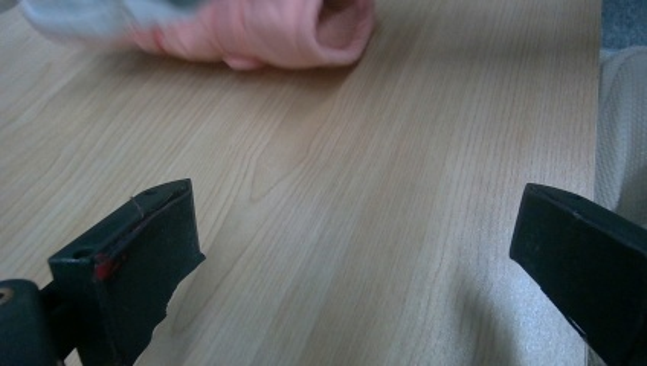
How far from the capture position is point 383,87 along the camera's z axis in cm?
17.5

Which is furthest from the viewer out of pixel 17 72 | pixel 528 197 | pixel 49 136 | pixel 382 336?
pixel 17 72

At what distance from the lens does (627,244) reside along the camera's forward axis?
6.1cm

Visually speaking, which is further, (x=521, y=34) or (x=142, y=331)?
(x=521, y=34)

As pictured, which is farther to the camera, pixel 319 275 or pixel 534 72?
pixel 534 72

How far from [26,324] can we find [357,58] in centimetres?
18.1

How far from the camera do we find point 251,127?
17.6cm

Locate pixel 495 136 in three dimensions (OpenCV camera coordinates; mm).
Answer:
(76, -21, 146)

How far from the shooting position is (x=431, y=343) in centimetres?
10.6

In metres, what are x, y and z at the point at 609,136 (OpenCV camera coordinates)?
(0.137, -0.023, 0.158)

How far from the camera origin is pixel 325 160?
15.4 centimetres

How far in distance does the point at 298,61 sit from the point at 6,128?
7.91 inches

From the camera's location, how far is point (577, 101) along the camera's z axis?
149 mm

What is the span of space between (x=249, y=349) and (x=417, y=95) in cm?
13.7

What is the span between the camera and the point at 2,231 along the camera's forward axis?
0.164 m

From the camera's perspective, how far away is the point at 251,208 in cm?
14.7

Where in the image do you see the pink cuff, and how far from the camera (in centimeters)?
(267, 29), 16.0 centimeters

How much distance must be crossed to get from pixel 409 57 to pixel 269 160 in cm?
9.9
